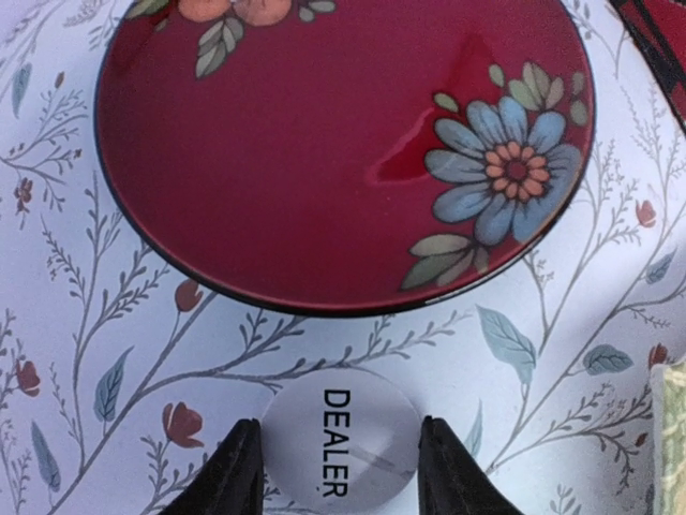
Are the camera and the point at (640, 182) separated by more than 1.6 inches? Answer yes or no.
Yes.
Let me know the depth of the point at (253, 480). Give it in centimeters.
Estimated at 8.0 centimeters.
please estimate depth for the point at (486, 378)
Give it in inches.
The point at (486, 378) sits about 3.8 inches away.
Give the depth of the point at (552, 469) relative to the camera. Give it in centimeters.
Looks like 9.2 centimeters.
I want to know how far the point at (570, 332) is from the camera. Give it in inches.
About 3.8 inches from the camera.
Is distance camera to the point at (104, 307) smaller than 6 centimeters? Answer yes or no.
No.
